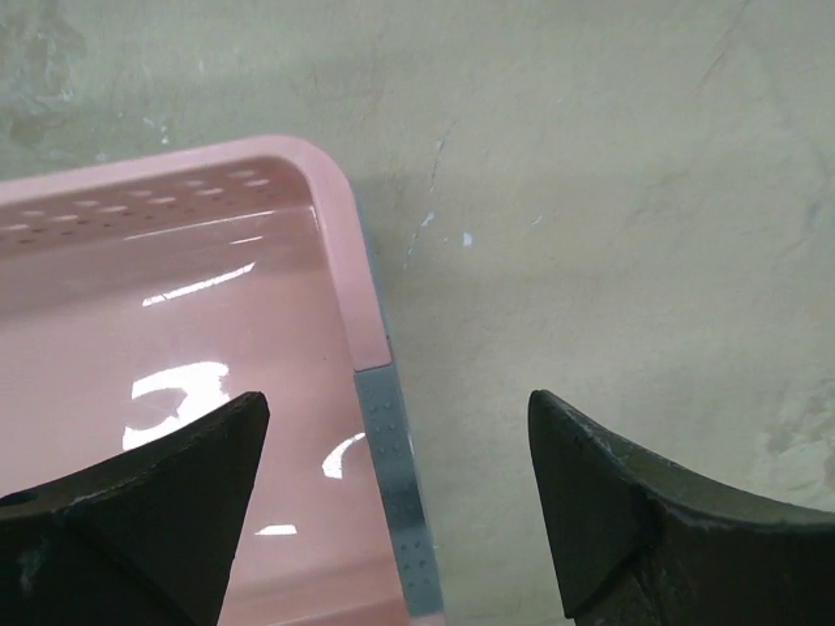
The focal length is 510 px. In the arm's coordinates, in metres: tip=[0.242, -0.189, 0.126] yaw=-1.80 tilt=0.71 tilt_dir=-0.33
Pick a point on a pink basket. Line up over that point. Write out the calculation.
Pink basket: at (157, 299)
Where the gripper would land: (396, 402)
Error right in the picture ≈ -0.112 m
Error up in the picture ≈ 0.021 m
Picture right, in the arm's axes = (cos(yaw), sin(yaw)) = (cos(-1.80), sin(-1.80)) = (-0.227, -0.974)
Picture up, in the arm's axes = (-sin(yaw), cos(yaw)) = (0.974, -0.227)
Move = error right × picture right + error up × picture up = -0.112 × (-0.227, -0.974) + 0.021 × (0.974, -0.227) = (0.046, 0.104) m
New position = tip + move = (0.242, -0.189) + (0.046, 0.104) = (0.288, -0.085) m
Length of the move = √(0.046² + 0.104²) = 0.114 m
Lined up already (within 0.02 m)? 0.114 ≥ 0.02, so no
